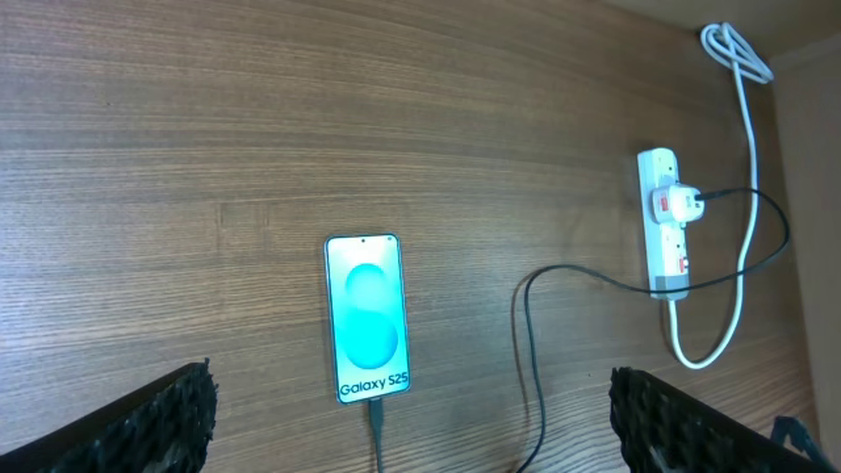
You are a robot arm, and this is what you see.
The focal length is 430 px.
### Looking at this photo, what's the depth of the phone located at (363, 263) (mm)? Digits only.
385

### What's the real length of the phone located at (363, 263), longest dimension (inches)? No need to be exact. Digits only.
6

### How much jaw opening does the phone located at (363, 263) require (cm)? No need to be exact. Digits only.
7

